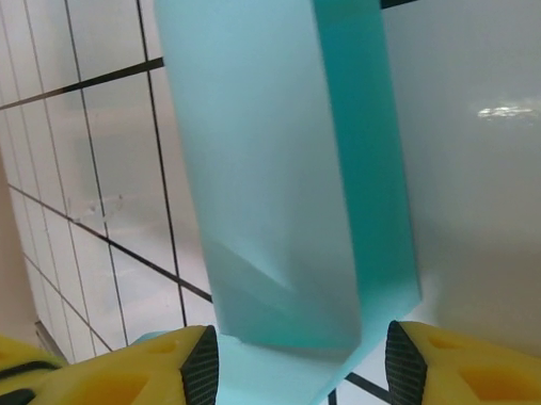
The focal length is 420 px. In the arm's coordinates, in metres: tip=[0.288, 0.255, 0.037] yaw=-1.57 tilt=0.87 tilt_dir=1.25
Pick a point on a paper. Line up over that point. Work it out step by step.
Paper: at (273, 165)
Where the gripper would land: (356, 316)
Error right in the image ~ -0.031 m
Error up in the image ~ 0.035 m
Image right, in the arm's axes = (cos(yaw), sin(yaw)) = (cos(-1.57), sin(-1.57)) = (0.001, -1.000)
Image up, in the arm's axes = (-sin(yaw), cos(yaw)) = (1.000, 0.001)
Move = error right * image right + error up * image up = -0.031 * (0.001, -1.000) + 0.035 * (1.000, 0.001) = (0.035, 0.031) m
Target = tip + move = (0.288, 0.255) + (0.035, 0.031) = (0.323, 0.286) m
Length of the move = sqrt(0.035**2 + 0.031**2) = 0.047 m
Already lined up (within 0.02 m)? 0.047 >= 0.02, so no
